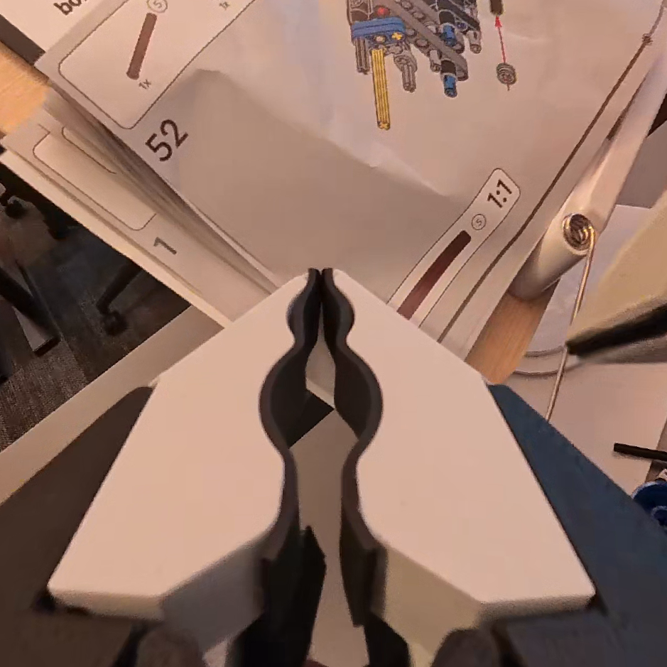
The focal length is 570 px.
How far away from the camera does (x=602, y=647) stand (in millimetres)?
60

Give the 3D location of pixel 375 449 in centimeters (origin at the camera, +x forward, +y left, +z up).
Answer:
(8.3, -0.6, -1.7)

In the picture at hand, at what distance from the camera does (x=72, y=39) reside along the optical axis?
0.414ft

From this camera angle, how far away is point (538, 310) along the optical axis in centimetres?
18.3

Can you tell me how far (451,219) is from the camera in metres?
0.17

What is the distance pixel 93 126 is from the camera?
133mm

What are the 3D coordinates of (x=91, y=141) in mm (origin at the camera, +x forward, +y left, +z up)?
(134, 57, 46)

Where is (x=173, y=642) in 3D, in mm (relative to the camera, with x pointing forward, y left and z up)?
(58, 16, -32)

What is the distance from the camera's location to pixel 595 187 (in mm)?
176

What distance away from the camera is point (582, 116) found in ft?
0.60

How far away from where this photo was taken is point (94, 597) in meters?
0.06

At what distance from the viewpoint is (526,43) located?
0.18m
